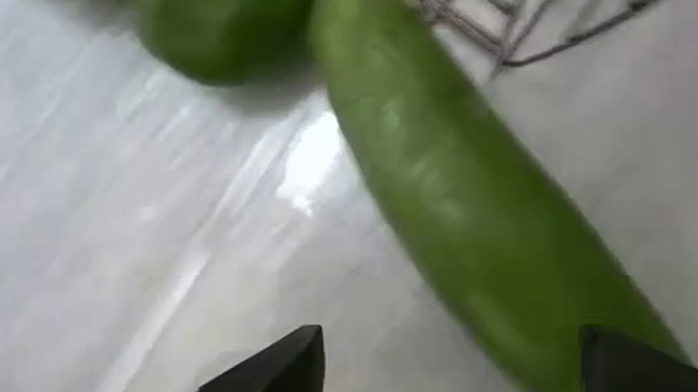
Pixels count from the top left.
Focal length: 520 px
Query: Is the green cucumber at [514, 261] on the gripper's line, within 0.009 m? Reply YES or NO.
Result: NO
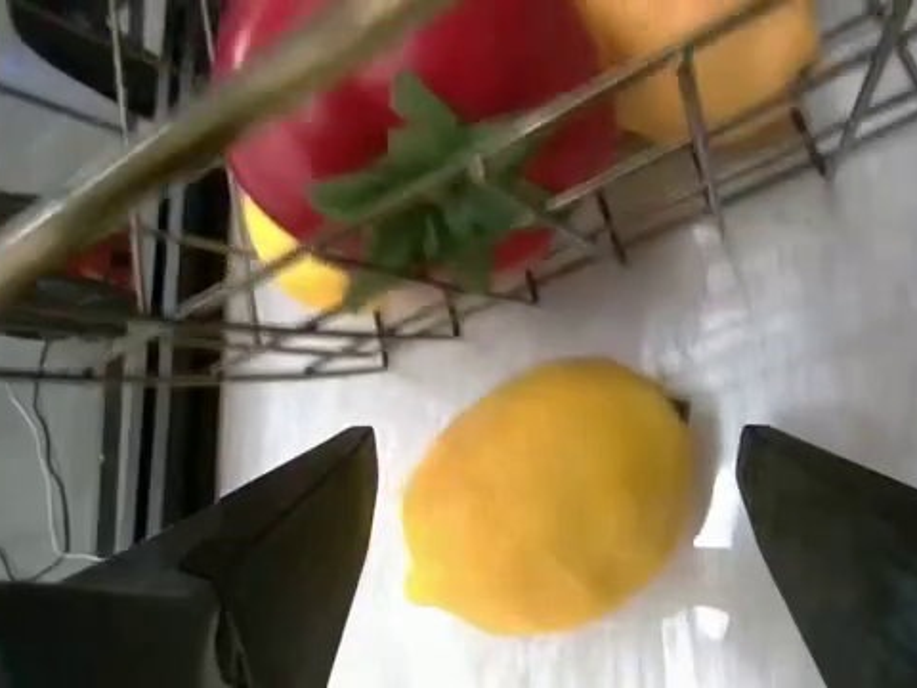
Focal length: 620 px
Query: Is the yellow lemon at [314, 283] on the gripper's line, within 0.025 m? Reply YES or NO.
Result: NO
